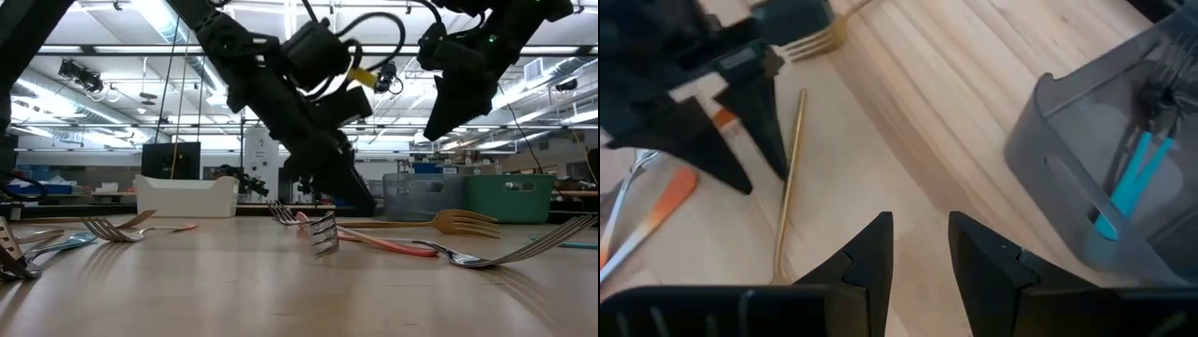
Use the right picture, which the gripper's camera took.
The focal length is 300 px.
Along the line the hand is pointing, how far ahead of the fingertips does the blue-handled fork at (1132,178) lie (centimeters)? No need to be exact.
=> 11 centimetres
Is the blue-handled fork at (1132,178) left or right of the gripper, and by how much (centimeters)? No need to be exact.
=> 16 centimetres to the right
